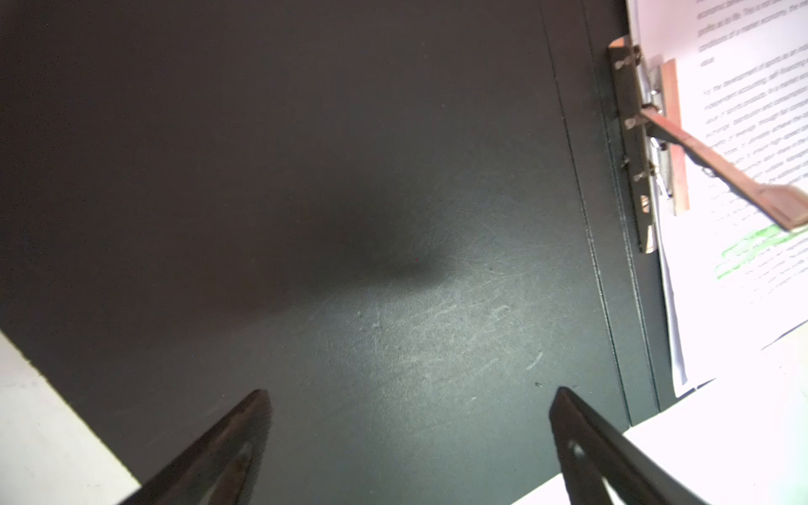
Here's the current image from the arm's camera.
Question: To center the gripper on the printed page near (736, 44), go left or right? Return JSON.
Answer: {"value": "right"}

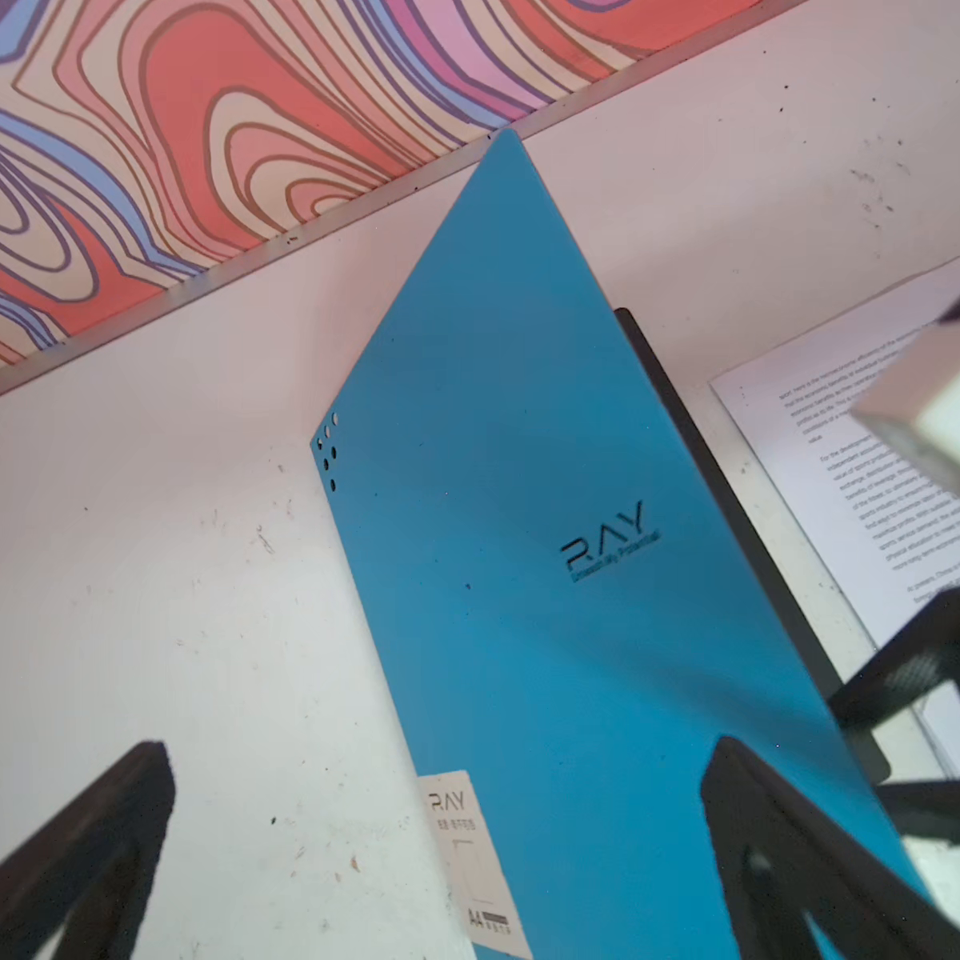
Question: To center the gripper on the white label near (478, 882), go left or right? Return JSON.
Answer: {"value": "right"}

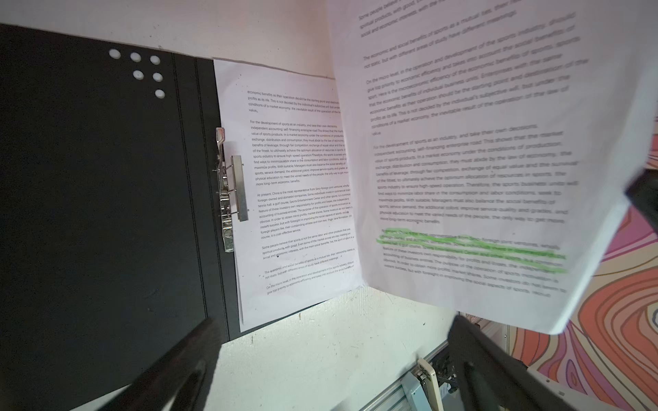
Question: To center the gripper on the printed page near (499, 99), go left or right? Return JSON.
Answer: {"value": "right"}

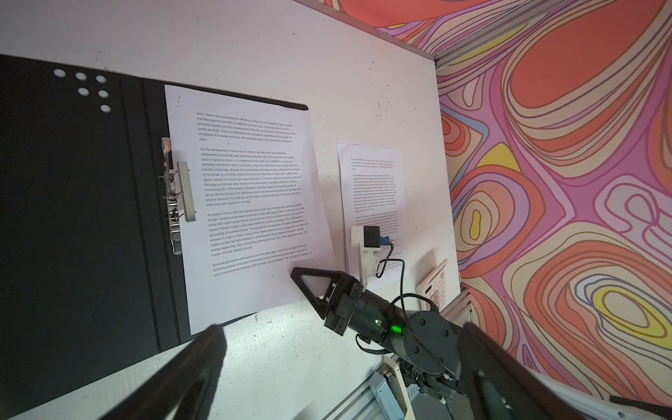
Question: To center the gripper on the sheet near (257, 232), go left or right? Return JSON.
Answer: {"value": "left"}

